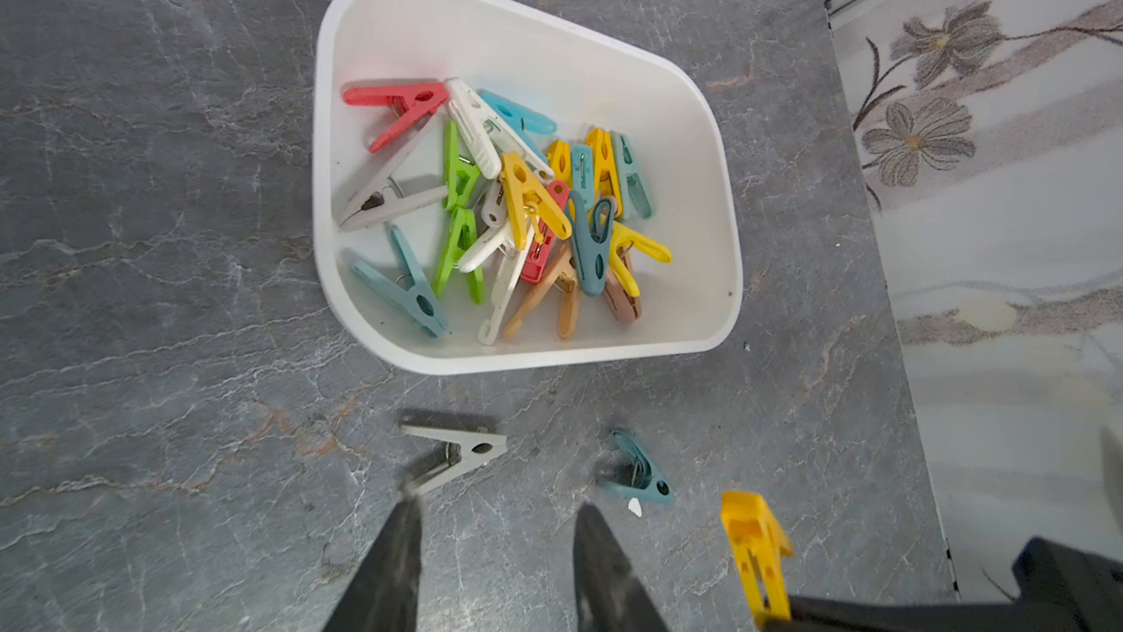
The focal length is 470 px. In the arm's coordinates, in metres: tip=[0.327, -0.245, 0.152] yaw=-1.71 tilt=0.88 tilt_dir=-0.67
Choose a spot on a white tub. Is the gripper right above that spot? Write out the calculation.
White tub: pixel (409, 25)
Where the gripper would land: (330, 448)
Error right in the image ≈ 0.010 m
Error up in the image ≈ 0.180 m
Image right, in the arm's axes = (cos(yaw), sin(yaw)) = (cos(-1.71), sin(-1.71)) = (-0.139, -0.990)
Image up, in the arm's axes = (-sin(yaw), cos(yaw)) = (0.990, -0.139)
Move = error right · image right + error up · image up = 0.010 · (-0.139, -0.990) + 0.180 · (0.990, -0.139) = (0.177, -0.035) m
Goal = tip + move = (0.327, -0.245) + (0.177, -0.035) = (0.504, -0.280) m
Length of the move = √(0.177² + (-0.035)²) = 0.180 m
Lined up (within 0.02 m)? 0.180 ≥ 0.02, so no
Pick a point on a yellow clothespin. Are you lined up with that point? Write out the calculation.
Yellow clothespin: pixel (758, 539)
Where the gripper would land: (330, 448)
Error right in the image ≈ 0.102 m
Error up in the image ≈ -0.018 m
Image right, in the arm's axes = (cos(yaw), sin(yaw)) = (cos(-1.71), sin(-1.71)) = (-0.139, -0.990)
Image up, in the arm's axes = (-sin(yaw), cos(yaw)) = (0.990, -0.139)
Move = error right · image right + error up · image up = 0.102 · (-0.139, -0.990) + (-0.018) · (0.990, -0.139) = (-0.032, -0.098) m
Goal = tip + move = (0.327, -0.245) + (-0.032, -0.098) = (0.295, -0.343) m
Length of the move = √((-0.032)² + (-0.098)²) = 0.103 m
Lined up (within 0.02 m)? 0.103 ≥ 0.02, so no
